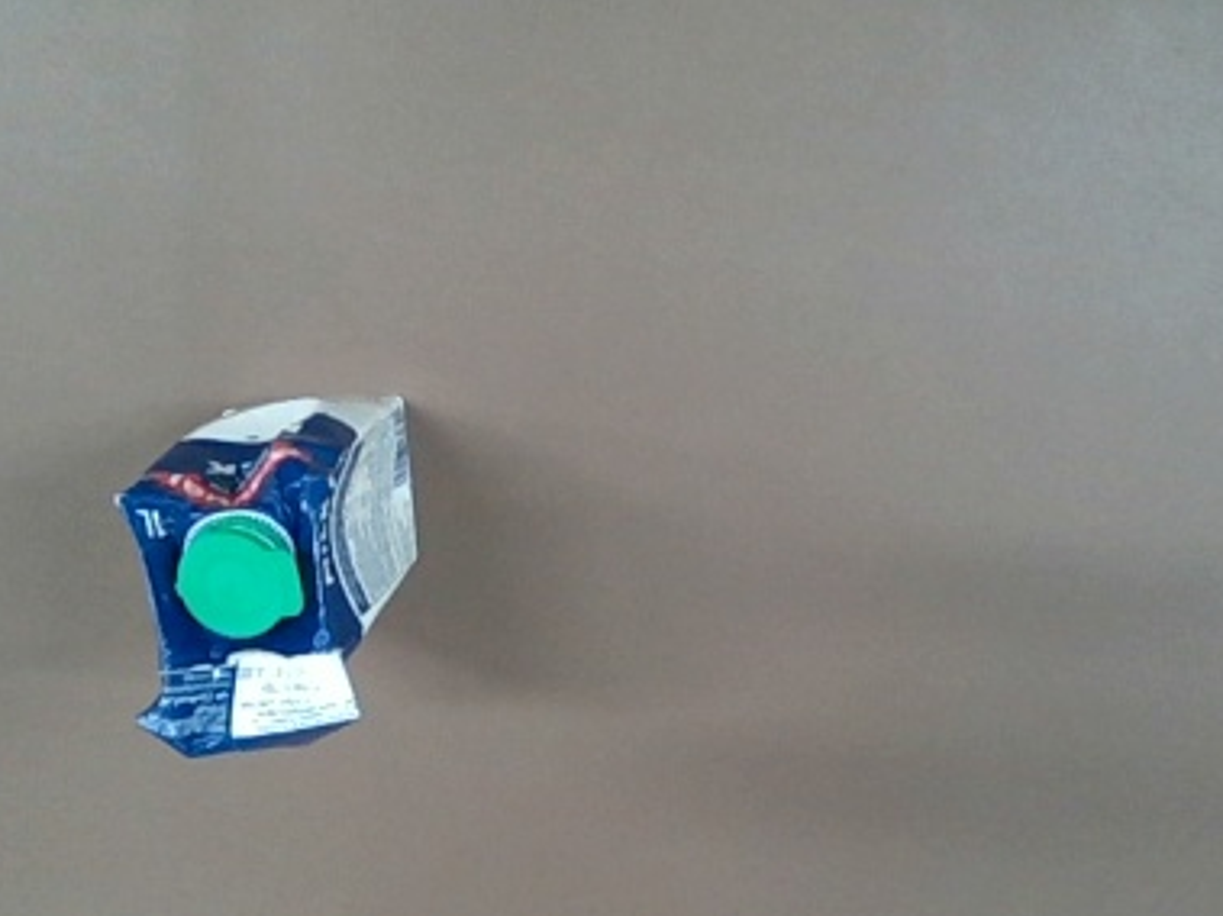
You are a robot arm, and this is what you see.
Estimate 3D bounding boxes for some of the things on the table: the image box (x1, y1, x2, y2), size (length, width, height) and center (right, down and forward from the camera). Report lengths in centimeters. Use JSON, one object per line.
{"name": "blue milk carton", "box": [116, 397, 416, 755], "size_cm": [8.2, 6.3, 19.1], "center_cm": [-10.4, 2.3, 42.0]}

